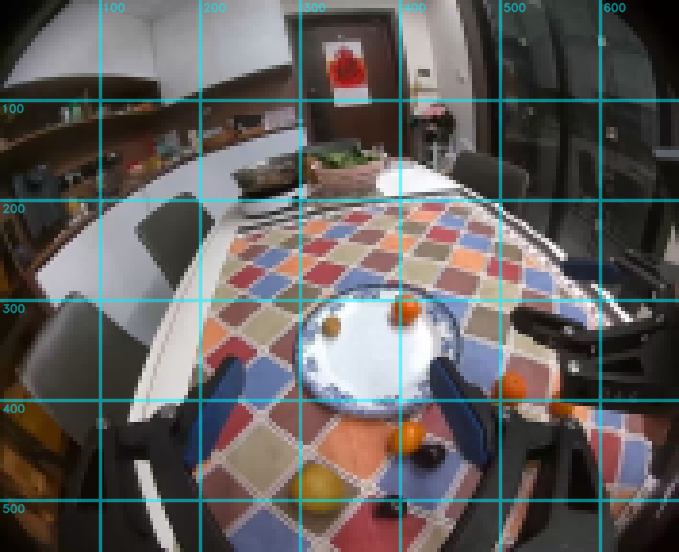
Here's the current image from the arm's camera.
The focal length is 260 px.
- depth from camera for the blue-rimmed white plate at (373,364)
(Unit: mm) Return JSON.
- {"result_mm": 316}
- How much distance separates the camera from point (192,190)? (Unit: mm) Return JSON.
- {"result_mm": 1532}
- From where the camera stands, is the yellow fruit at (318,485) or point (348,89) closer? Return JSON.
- {"result": "yellow fruit at (318,485)"}
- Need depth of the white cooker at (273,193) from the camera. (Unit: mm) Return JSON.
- {"result_mm": 774}
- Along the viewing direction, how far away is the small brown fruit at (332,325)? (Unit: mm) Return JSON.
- {"result_mm": 352}
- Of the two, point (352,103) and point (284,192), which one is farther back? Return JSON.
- {"result": "point (352,103)"}
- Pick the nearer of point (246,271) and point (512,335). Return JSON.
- {"result": "point (512,335)"}
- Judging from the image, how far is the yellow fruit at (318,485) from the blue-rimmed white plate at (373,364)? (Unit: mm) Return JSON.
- {"result_mm": 170}
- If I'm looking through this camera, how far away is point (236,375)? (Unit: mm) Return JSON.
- {"result_mm": 107}
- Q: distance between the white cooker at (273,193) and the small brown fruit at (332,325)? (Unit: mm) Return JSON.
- {"result_mm": 583}
